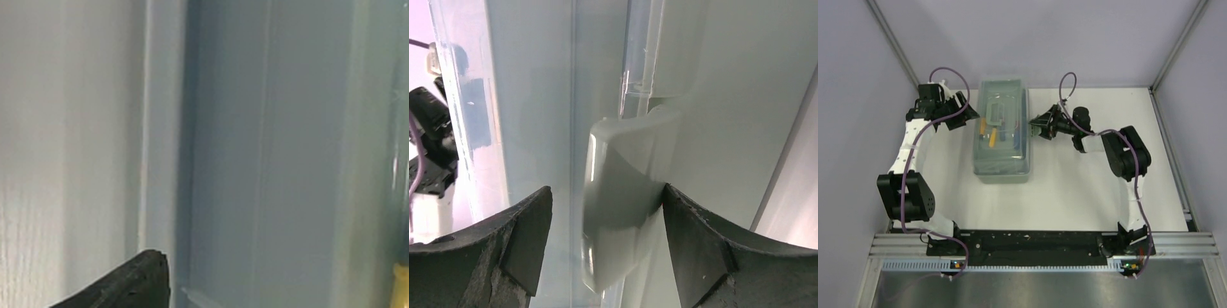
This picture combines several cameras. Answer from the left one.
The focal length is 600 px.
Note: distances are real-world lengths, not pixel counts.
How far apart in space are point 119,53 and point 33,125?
2.16 inches

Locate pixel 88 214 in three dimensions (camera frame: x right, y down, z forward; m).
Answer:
(-0.059, 0.031, 0.319)

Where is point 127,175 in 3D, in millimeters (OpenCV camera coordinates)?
(-40, 11, 324)

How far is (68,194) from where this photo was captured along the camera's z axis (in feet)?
1.029

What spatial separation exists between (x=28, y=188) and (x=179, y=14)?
0.132 m

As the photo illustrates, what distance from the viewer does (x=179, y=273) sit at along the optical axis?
0.235 metres

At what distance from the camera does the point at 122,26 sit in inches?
12.32

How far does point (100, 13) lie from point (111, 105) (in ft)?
0.148

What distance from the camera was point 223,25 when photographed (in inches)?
8.14

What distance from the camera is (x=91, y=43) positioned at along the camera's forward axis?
1.012ft

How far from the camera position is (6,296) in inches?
12.18

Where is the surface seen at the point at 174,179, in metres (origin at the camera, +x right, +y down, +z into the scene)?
(-0.011, 0.010, 0.232)

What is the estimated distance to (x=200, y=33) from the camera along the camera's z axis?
22.1 centimetres

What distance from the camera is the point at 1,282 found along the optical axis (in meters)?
0.308

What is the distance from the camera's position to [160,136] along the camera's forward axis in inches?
9.14

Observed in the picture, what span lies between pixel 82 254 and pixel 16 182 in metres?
0.050

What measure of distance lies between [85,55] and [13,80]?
0.035 meters
